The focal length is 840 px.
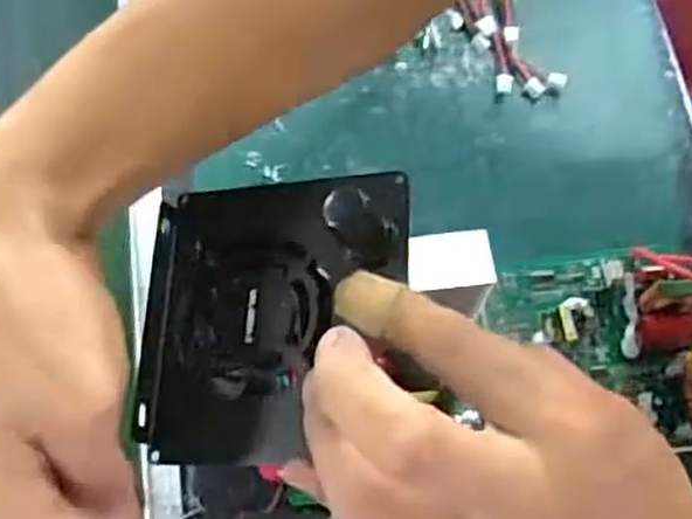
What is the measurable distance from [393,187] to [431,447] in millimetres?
111

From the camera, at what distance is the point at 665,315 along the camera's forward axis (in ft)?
1.20

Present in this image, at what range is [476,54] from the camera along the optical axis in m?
0.44

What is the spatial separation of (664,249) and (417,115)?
137 millimetres

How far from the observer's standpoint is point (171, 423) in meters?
0.28

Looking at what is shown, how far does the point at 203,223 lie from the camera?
0.998ft

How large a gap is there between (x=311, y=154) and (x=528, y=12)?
0.14 m

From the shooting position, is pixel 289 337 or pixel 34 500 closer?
pixel 34 500

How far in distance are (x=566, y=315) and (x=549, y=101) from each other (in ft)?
0.40

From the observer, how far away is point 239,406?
0.909 feet

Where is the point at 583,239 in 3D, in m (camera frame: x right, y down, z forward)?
(0.115, -0.010, 0.407)

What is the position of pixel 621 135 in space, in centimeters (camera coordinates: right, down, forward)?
(14.0, -6.4, 42.8)

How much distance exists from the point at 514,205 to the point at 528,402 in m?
0.20

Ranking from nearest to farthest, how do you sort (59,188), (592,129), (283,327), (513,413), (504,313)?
(513,413) → (59,188) → (283,327) → (504,313) → (592,129)

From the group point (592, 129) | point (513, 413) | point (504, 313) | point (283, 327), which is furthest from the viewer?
point (592, 129)

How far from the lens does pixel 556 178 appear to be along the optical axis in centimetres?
41.9

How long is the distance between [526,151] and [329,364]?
24.0 cm

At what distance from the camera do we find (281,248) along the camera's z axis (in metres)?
0.29

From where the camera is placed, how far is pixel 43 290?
0.25m

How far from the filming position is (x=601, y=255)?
39.4 centimetres

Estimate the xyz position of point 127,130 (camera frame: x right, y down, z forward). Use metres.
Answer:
(-0.070, -0.042, 0.272)

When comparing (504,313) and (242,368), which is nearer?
(242,368)

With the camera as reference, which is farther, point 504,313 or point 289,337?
point 504,313
